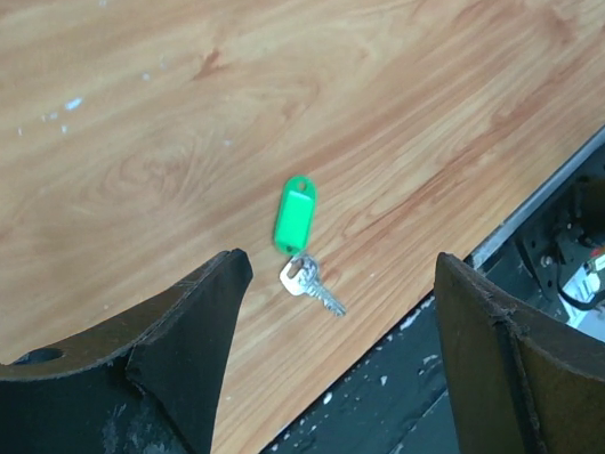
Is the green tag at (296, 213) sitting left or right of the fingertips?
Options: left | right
left
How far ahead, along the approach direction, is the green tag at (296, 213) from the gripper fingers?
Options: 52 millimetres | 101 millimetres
101 millimetres
